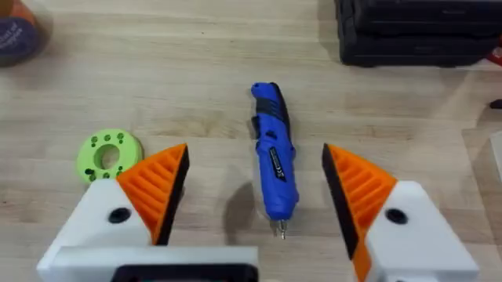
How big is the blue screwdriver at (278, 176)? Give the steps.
True size ≈ 20.9 cm
Edges: (266, 83), (286, 228)
Size in the image = sqrt((286 - 266)^2 + (228 - 83)^2) = 146 px
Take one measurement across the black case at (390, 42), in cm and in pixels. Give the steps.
True size ≈ 22.7 cm
Edges: (338, 29), (473, 63)
Size in the image = sqrt((473 - 338)^2 + (63 - 29)^2) = 139 px
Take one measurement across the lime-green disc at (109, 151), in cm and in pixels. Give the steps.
True size ≈ 9.0 cm
Edges: (78, 171), (134, 137)
Size in the image = sqrt((134 - 78)^2 + (171 - 137)^2) = 66 px
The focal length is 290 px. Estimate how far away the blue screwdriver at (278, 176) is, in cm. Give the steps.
Distance from the camera = focal length * true size / size in the image = 290 * 20.9 / 146 = 41.5 cm
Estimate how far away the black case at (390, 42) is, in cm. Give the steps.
Distance from the camera = focal length * true size / size in the image = 290 * 22.7 / 139 = 47.4 cm
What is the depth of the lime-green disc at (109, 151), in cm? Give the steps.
Distance from the camera = focal length * true size / size in the image = 290 * 9.0 / 66 = 39.5 cm
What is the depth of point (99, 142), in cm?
41.9
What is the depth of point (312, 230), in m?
0.399
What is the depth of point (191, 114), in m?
0.455
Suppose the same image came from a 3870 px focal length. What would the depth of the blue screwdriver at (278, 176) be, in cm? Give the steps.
Distance from the camera = focal length * true size / size in the image = 3870 * 20.9 / 146 = 554.0 cm
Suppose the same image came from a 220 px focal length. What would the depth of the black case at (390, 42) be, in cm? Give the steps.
Distance from the camera = focal length * true size / size in the image = 220 * 22.7 / 139 = 35.9 cm
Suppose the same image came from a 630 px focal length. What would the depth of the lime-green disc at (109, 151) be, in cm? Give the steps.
Distance from the camera = focal length * true size / size in the image = 630 * 9.0 / 66 = 85.9 cm
